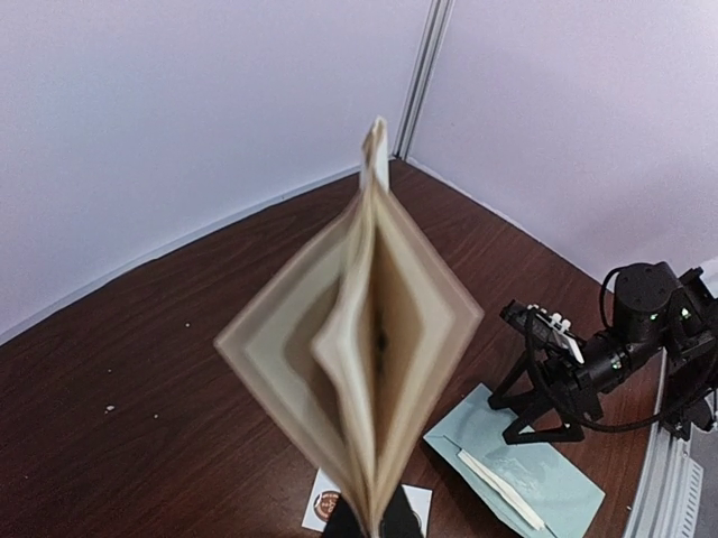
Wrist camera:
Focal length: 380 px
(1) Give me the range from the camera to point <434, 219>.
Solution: approx. 68.8 cm
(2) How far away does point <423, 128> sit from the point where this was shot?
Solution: approx. 84.0 cm
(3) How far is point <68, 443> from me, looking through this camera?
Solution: approx. 27.8 cm
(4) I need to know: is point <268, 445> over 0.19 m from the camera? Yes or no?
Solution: yes
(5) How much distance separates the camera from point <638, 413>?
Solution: approx. 44.3 cm
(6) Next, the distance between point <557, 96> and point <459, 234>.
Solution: approx. 34.1 cm
